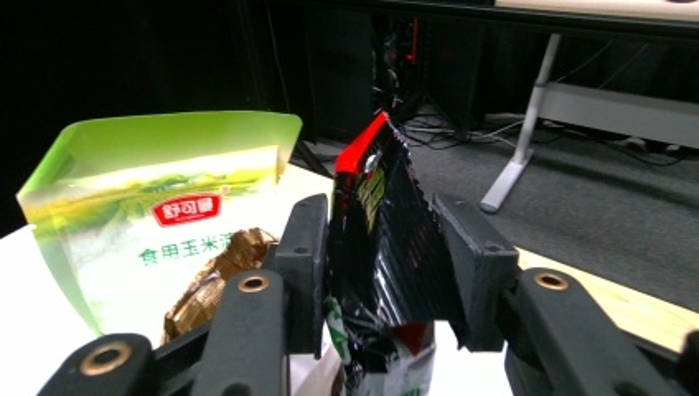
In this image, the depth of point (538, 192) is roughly 1477 millimeters.
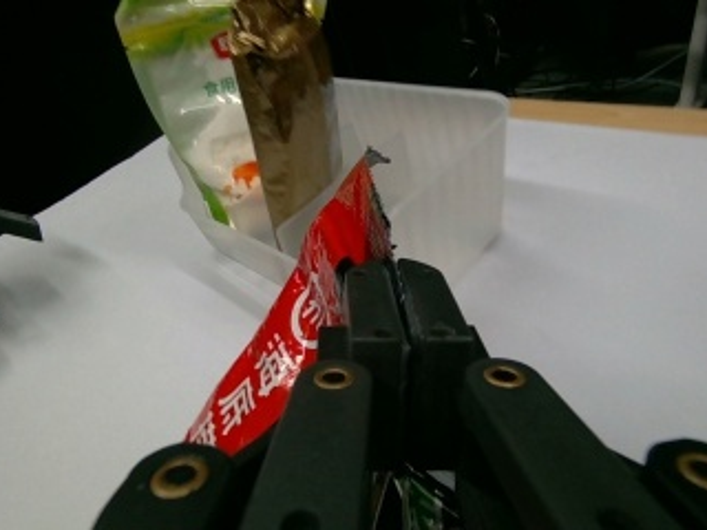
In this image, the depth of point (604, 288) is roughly 273 millimeters.
